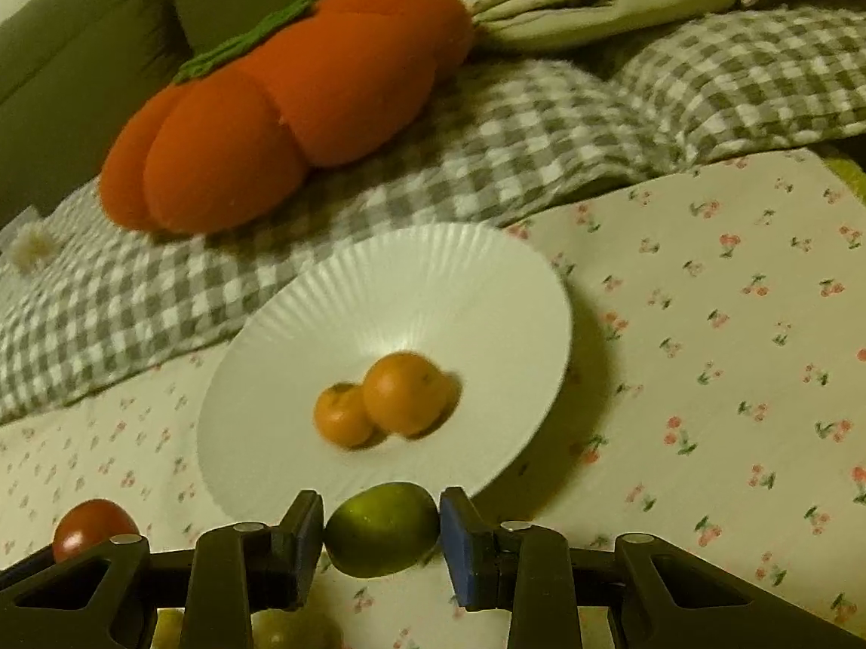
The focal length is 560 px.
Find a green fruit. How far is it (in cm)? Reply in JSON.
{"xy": [382, 528], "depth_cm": 12.5}
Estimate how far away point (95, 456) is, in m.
0.417
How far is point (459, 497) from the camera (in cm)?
12.5
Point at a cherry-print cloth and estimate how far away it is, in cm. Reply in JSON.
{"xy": [772, 399], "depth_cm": 21.3}
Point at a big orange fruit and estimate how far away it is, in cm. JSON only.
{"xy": [408, 392], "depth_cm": 26.9}
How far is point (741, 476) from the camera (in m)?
0.200
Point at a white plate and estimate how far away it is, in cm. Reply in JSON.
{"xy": [466, 297], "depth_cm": 31.6}
